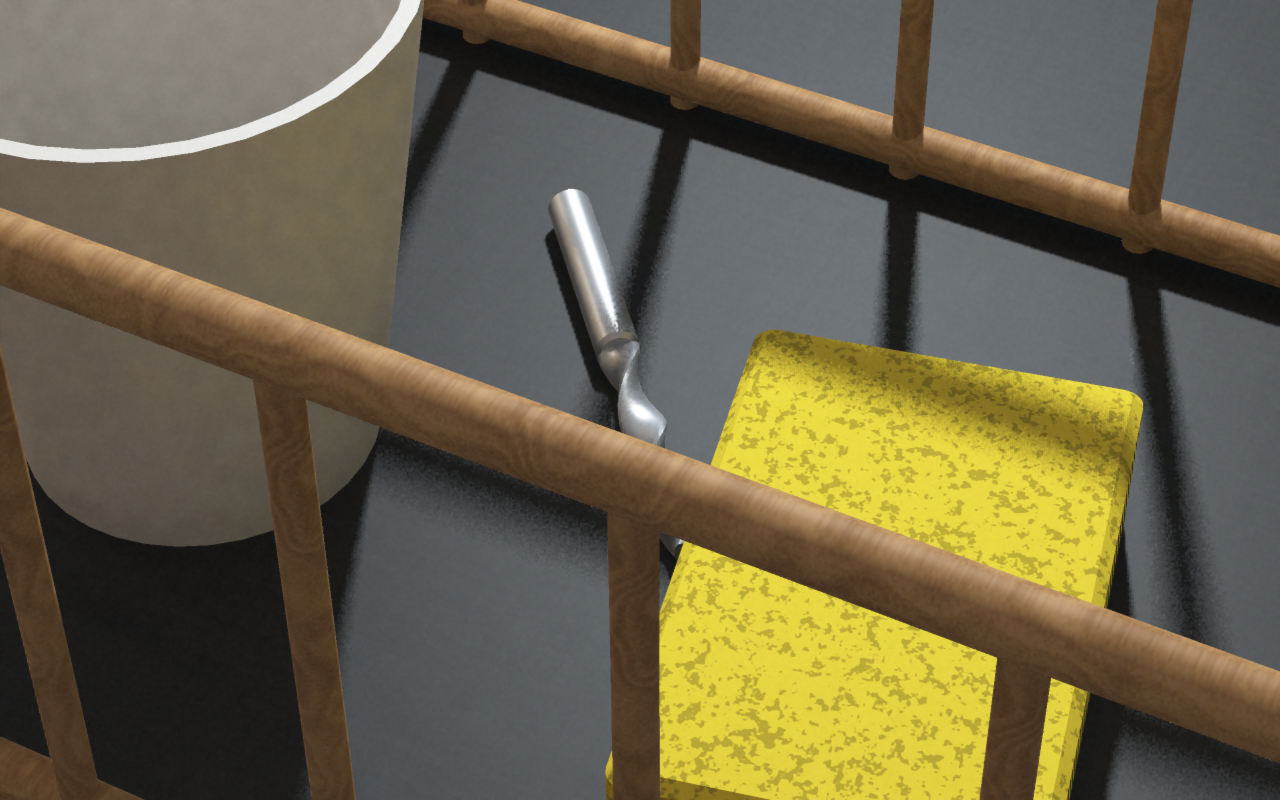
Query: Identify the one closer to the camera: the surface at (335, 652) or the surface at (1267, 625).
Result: The surface at (335, 652)
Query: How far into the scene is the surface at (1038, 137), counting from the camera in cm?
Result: About 56.3 centimeters
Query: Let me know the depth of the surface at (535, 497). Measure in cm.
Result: About 49.2 centimeters
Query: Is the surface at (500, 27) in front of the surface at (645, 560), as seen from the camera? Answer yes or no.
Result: No
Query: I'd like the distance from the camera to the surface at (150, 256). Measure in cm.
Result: About 42.5 centimeters
